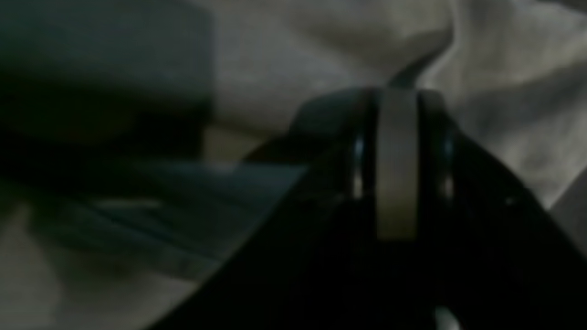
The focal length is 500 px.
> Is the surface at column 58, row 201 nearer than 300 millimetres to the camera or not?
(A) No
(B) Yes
B
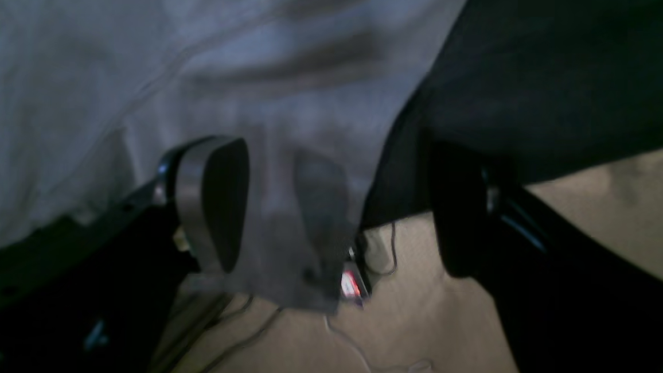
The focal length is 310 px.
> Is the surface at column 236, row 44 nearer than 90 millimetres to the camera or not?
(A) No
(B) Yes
A
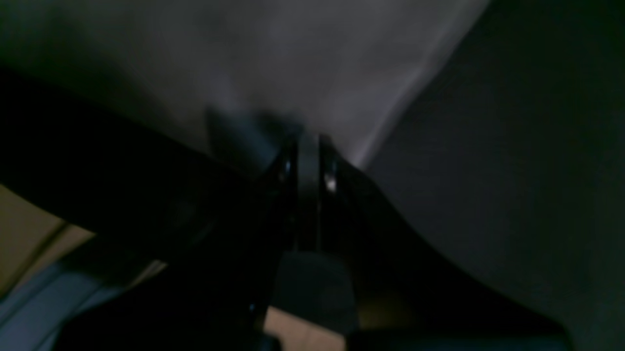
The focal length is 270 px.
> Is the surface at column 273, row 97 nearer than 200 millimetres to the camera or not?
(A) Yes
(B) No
A
